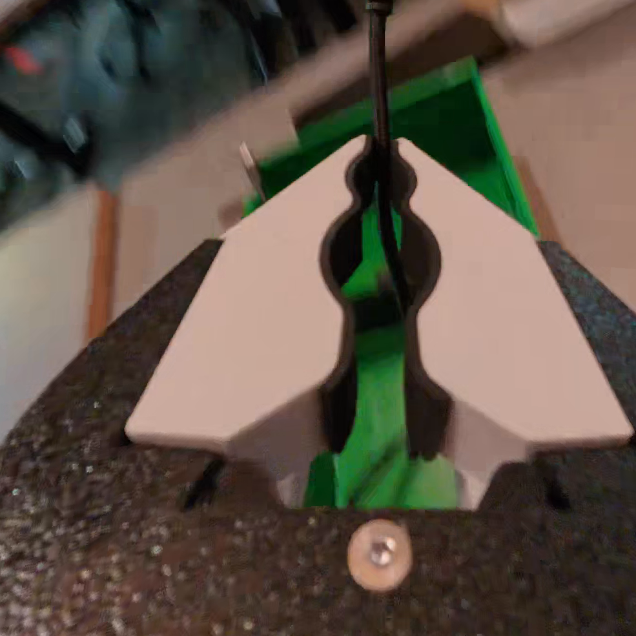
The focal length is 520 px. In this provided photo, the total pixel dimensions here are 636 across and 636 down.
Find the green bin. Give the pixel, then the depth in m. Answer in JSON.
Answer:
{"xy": [441, 115], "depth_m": 0.389}

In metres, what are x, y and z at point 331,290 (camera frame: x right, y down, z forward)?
(0.003, -0.006, 0.087)

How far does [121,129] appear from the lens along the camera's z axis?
7.668 ft

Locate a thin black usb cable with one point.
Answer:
(378,75)

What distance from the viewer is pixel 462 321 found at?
8.0 centimetres

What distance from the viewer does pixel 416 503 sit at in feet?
1.262

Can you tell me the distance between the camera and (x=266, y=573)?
0.056m

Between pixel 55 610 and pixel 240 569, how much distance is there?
1.6cm

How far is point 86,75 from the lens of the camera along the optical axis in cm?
276.5

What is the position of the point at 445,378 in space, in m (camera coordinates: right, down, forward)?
(0.018, 0.007, 0.073)

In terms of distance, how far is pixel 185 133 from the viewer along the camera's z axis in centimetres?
204.8

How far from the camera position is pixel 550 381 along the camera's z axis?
0.235ft

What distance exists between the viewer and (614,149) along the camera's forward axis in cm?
37.8
